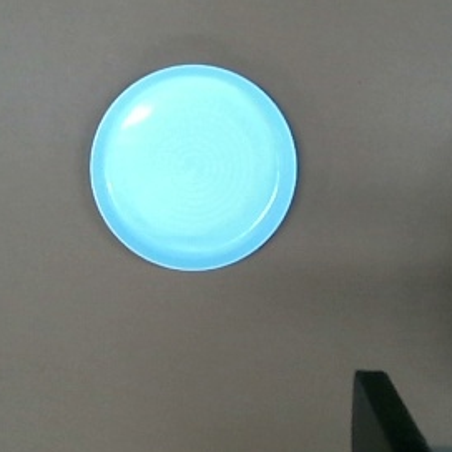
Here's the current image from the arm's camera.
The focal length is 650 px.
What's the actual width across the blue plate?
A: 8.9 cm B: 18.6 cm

B

